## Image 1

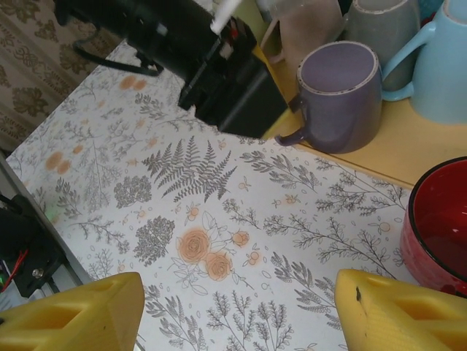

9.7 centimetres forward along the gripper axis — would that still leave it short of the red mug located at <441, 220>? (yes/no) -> Yes
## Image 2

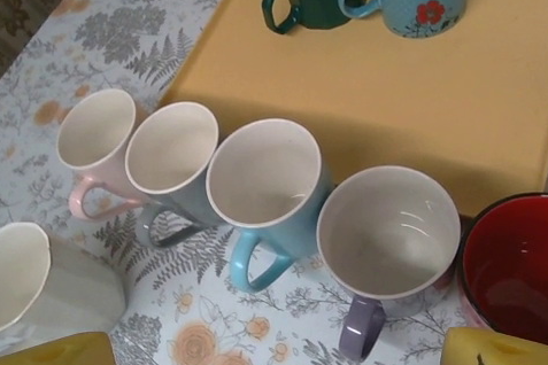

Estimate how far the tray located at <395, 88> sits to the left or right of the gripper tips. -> 11.7 centimetres to the right
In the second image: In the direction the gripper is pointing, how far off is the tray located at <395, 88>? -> Approximately 34.5 centimetres
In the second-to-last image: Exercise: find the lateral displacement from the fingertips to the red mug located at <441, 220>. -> 17.9 centimetres to the right
